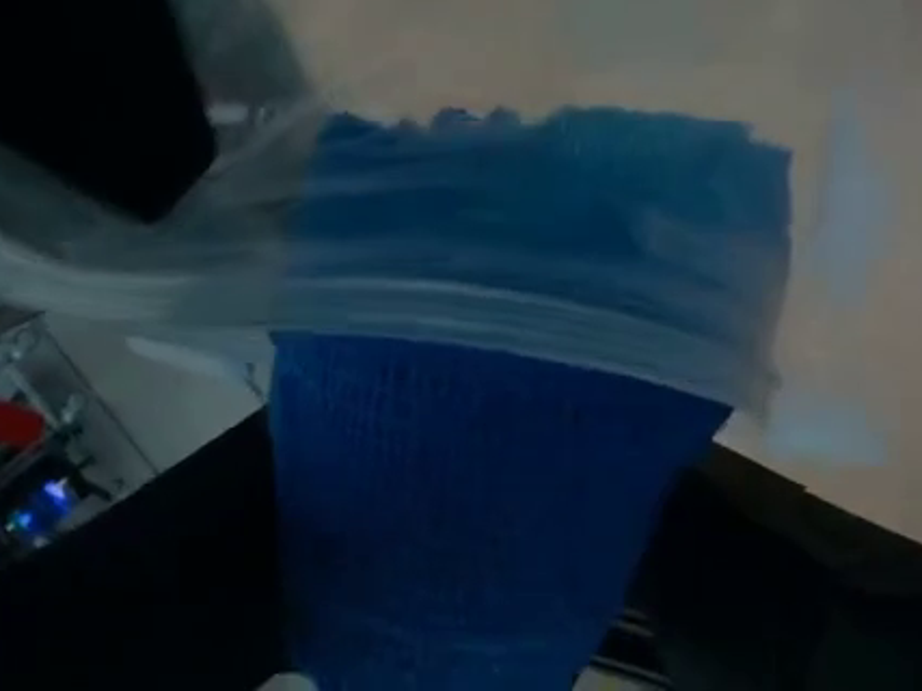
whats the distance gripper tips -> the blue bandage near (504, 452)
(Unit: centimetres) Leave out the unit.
3.7
